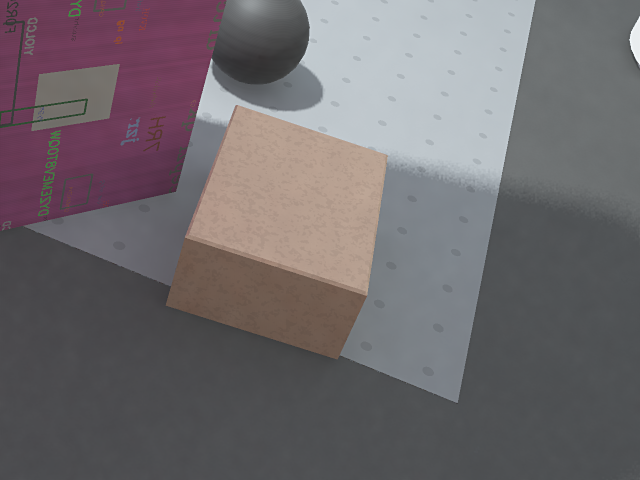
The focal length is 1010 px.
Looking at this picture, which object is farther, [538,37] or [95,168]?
[538,37]

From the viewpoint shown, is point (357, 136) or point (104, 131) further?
point (357, 136)

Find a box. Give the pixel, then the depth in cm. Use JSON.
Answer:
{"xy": [283, 234], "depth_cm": 28.4}

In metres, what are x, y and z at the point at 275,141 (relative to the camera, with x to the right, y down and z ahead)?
(-0.014, -0.031, 0.316)

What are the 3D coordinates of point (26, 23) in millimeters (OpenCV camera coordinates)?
(-72, -53, 248)

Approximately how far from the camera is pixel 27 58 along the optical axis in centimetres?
25.5

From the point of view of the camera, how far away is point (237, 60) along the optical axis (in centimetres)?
36.6

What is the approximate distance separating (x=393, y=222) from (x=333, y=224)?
0.200 feet

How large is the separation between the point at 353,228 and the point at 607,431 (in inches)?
3.92

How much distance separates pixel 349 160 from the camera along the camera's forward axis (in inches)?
12.60

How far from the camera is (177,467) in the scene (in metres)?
0.25

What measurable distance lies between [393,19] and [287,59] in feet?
0.36

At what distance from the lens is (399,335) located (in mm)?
310

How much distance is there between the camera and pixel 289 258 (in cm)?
27.8

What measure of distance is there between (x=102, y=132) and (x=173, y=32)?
3.6cm

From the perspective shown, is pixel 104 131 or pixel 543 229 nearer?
pixel 104 131

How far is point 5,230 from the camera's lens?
29.4cm

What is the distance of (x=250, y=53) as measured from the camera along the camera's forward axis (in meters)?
0.36
